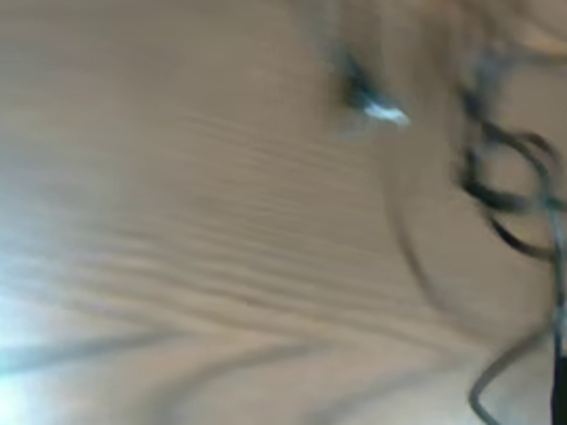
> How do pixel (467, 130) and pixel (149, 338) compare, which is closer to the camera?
pixel (149, 338)
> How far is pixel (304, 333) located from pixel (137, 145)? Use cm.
13.7
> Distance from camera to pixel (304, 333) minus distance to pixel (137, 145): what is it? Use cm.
7.0
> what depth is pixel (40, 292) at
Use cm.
28.6
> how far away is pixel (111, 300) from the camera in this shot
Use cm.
30.3
